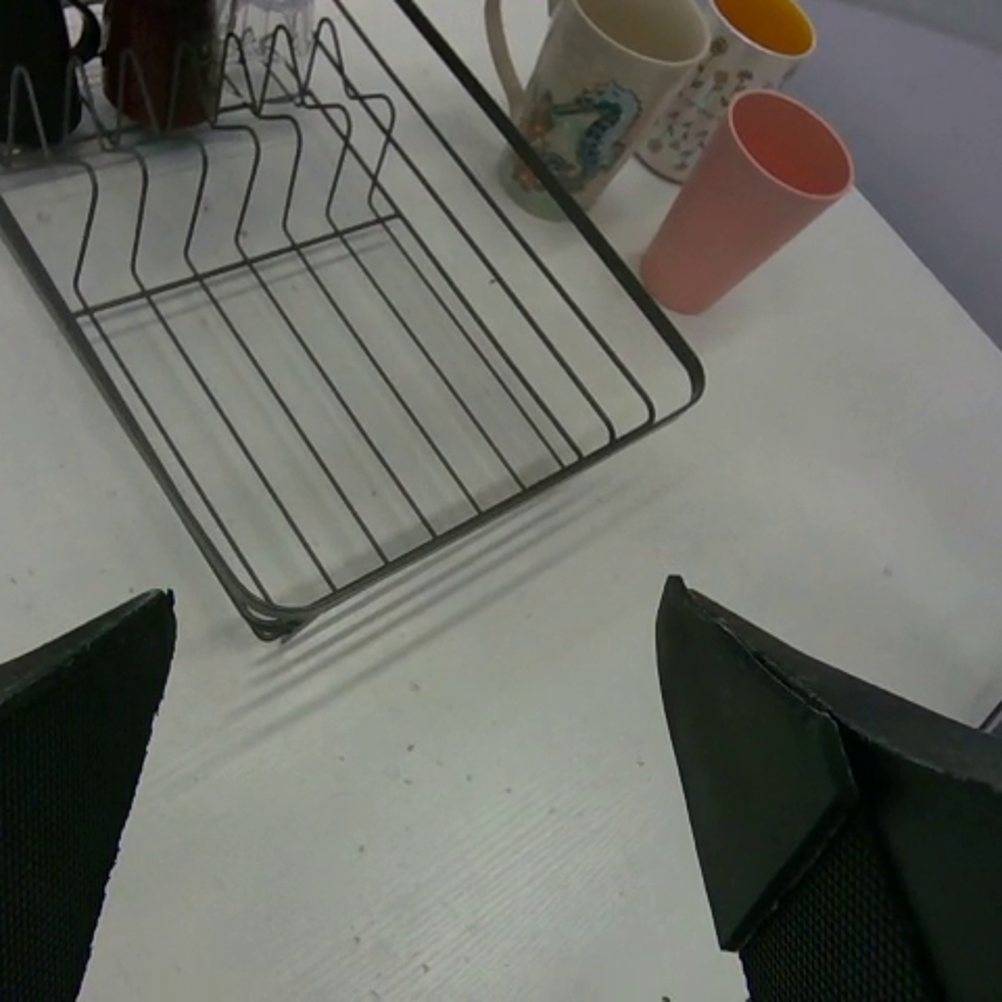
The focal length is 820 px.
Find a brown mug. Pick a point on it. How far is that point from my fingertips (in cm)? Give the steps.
Where the fingertips would meet: at (412, 642), depth ≈ 14.8 cm
Brown mug: at (163, 51), depth ≈ 43.2 cm
Ahead = object depth - fingertip depth = 43.2 - 14.8 = 28.4 cm
Right of the fingertips ≈ -14.9 cm
Down from the fingertips ≈ -26.9 cm
Total distance = sqrt(ahead^2 + right^2 + down^2) = sqrt(28.4^2 + (-14.9)^2 + (-26.9)^2) = 41.9 cm
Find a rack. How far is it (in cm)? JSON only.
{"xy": [349, 355], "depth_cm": 47.0}
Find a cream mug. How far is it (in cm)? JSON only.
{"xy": [614, 57], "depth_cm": 45.8}
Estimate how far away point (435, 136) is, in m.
0.571
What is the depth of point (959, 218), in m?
0.706
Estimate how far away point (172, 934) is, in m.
0.326
